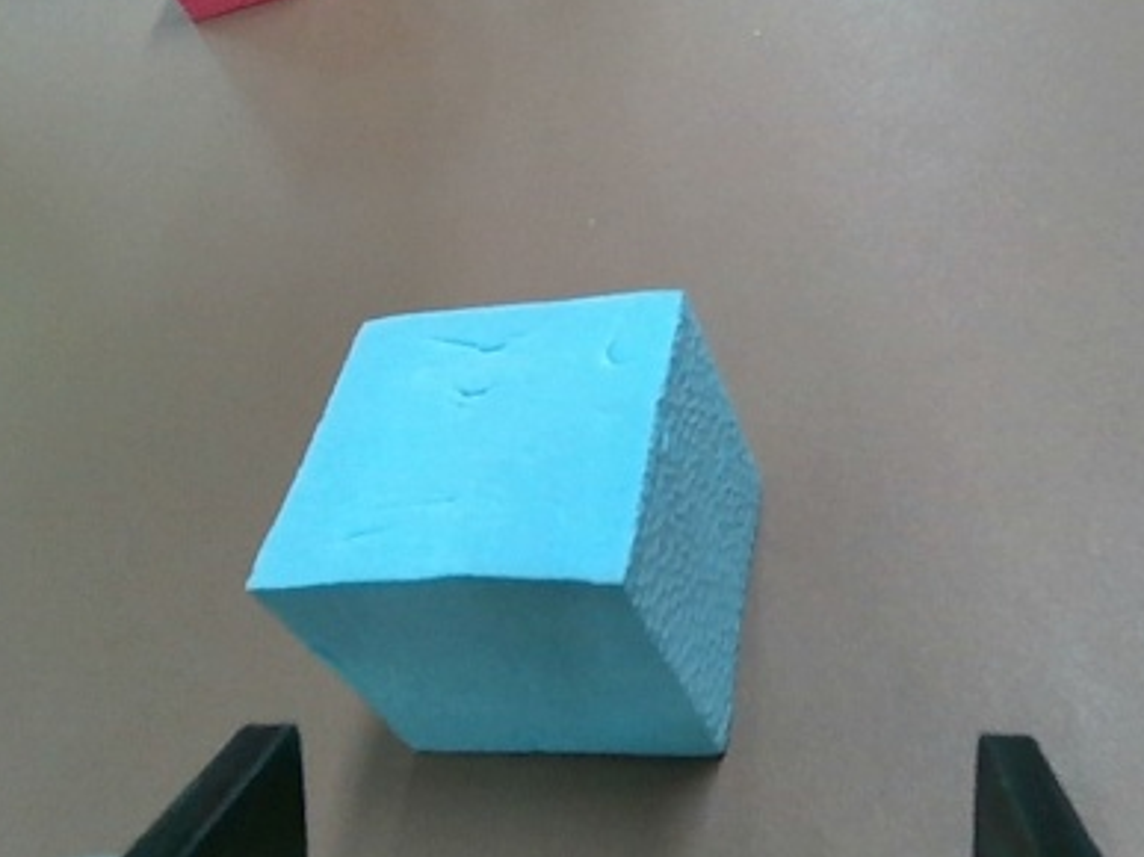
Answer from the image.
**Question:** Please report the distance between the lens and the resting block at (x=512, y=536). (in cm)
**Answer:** 17.0 centimetres

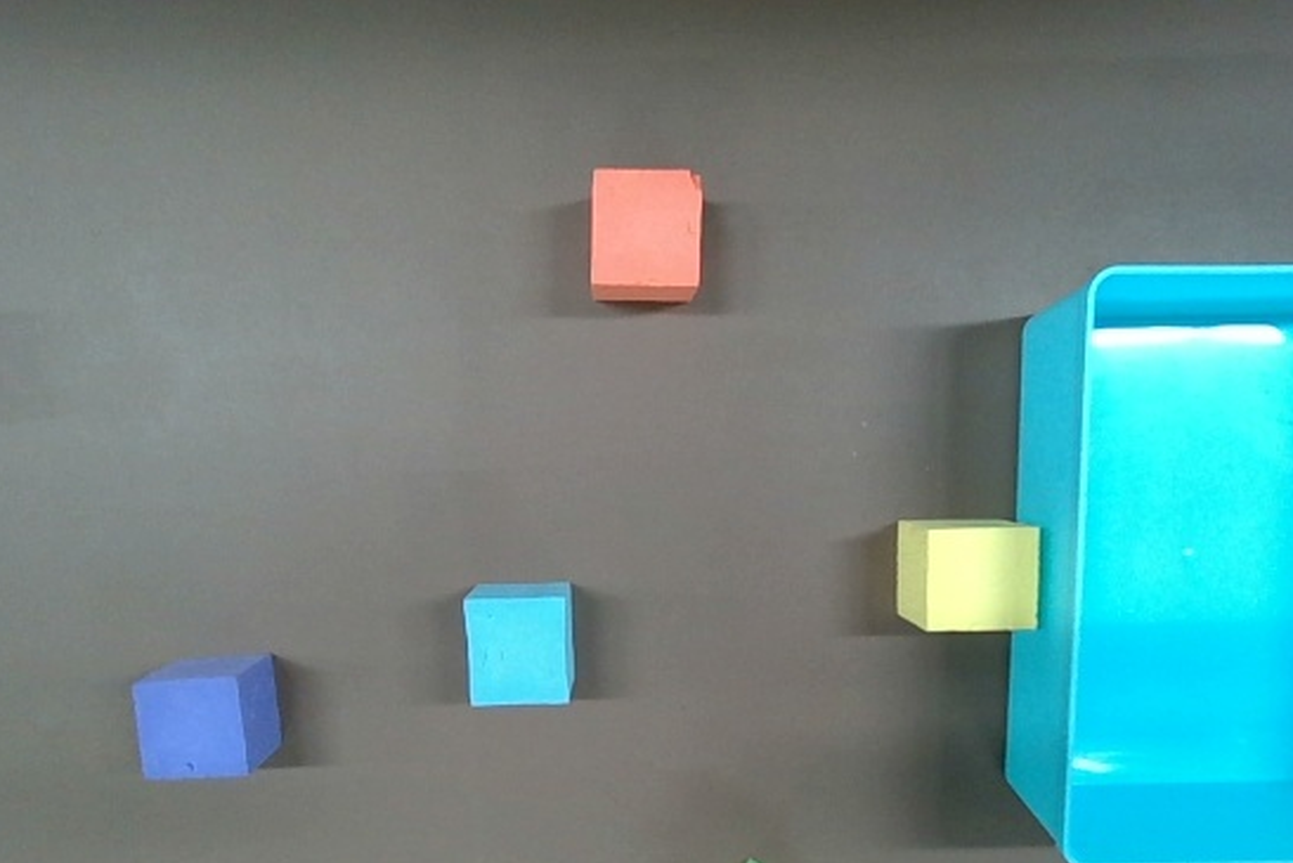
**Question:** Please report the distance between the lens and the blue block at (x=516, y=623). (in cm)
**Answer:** 52.4 centimetres

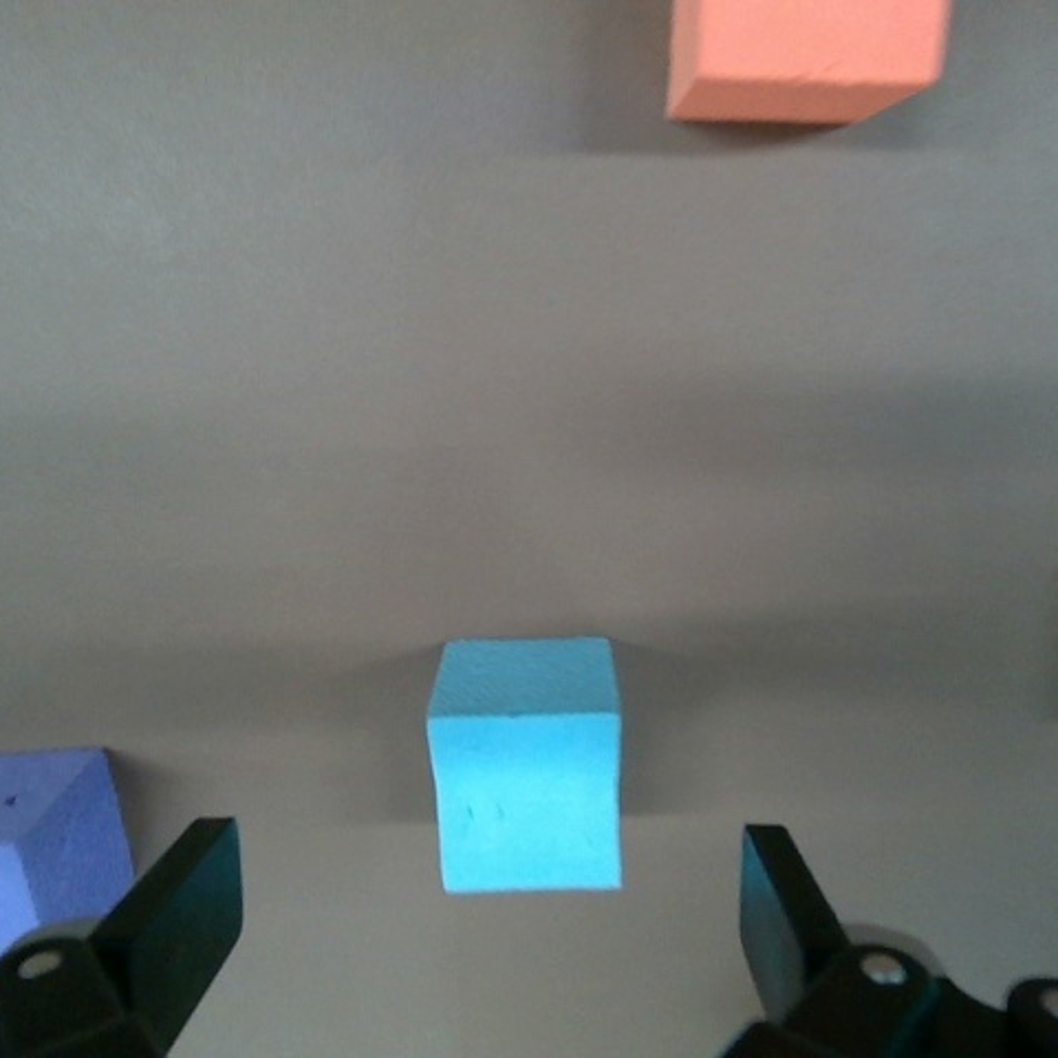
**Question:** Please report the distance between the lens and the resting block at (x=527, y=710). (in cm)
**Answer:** 26.1 centimetres

